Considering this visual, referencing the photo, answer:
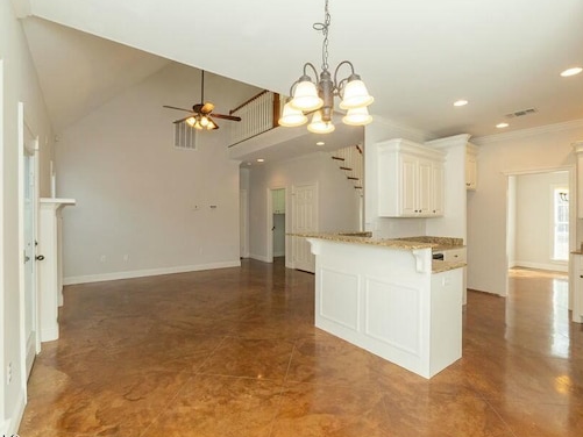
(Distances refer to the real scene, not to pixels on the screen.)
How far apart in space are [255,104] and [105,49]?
3896 millimetres

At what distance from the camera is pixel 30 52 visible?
2.76 meters

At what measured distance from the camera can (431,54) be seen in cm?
274

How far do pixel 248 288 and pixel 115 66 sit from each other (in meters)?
3.97

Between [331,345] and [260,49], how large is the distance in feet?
9.73

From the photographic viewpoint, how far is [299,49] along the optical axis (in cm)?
264

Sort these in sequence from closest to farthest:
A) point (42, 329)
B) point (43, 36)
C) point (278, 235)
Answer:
point (43, 36) → point (42, 329) → point (278, 235)

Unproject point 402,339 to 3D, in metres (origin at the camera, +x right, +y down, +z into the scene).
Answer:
(1.02, 1.13, 2.93)

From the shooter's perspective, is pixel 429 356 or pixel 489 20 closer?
pixel 489 20

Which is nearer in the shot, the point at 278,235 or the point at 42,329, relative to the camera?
the point at 42,329

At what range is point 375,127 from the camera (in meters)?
4.57

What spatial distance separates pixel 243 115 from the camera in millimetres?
7365

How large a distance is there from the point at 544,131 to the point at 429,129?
1.67 m

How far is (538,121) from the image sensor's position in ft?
15.1

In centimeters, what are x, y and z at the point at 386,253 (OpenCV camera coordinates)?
(94, 35, 309)

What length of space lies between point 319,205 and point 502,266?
363 cm

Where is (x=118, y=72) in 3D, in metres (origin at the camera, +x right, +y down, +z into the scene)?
(-2.41, -2.03, 4.28)

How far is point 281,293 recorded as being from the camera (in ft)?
17.9

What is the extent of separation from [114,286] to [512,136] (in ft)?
24.4

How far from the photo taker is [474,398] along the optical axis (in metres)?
2.41

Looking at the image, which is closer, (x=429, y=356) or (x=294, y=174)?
(x=429, y=356)

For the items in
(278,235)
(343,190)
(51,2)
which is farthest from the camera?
(278,235)

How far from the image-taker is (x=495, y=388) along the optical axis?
8.32ft
